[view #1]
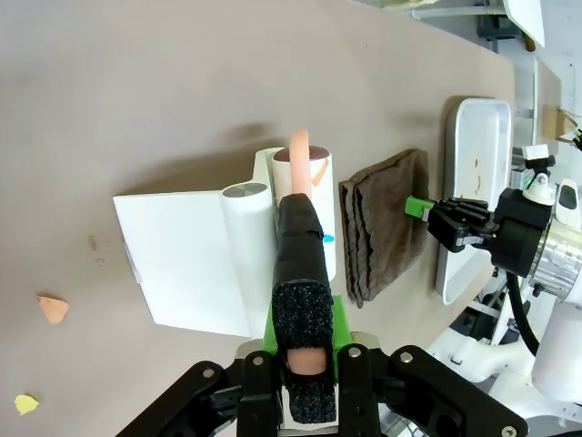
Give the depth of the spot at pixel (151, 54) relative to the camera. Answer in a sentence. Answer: The depth is 177 mm.
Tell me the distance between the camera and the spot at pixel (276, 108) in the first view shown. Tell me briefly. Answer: 251 mm, roughly.
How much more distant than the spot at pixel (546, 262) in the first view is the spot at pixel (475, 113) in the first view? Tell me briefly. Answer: 252 mm behind.
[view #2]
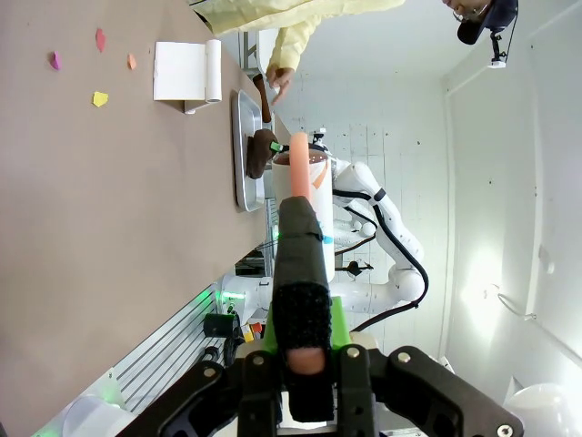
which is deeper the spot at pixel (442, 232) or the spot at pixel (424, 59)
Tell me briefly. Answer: the spot at pixel (442, 232)
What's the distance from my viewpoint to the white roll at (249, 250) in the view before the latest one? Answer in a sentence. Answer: The white roll at (249, 250) in the view before the latest one sits about 163 mm away.
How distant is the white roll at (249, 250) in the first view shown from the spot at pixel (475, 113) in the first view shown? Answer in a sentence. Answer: It comes to 527 mm.
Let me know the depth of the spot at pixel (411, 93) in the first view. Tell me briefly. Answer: Approximately 362 mm.
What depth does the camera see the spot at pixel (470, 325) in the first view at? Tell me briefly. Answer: About 2298 mm.
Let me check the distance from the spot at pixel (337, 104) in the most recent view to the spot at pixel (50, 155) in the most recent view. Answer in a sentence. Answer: It comes to 4345 mm.
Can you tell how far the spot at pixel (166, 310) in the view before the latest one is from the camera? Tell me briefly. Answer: Maybe 222 mm.
